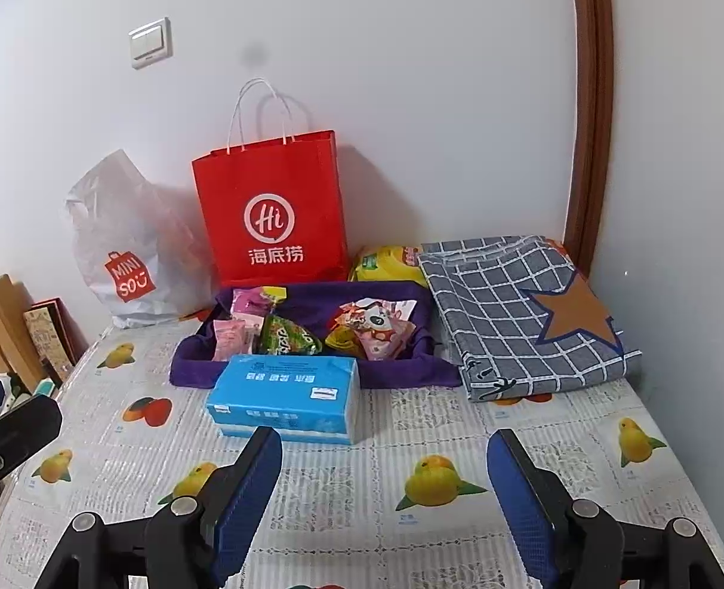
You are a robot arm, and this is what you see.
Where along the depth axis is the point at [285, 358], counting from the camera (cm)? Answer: 40.5
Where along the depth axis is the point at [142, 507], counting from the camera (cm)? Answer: 28.9
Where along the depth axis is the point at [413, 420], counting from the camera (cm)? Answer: 38.7
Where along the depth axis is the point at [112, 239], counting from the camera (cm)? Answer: 50.6
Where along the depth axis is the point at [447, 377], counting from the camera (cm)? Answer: 42.9
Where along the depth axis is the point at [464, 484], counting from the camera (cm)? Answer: 30.6
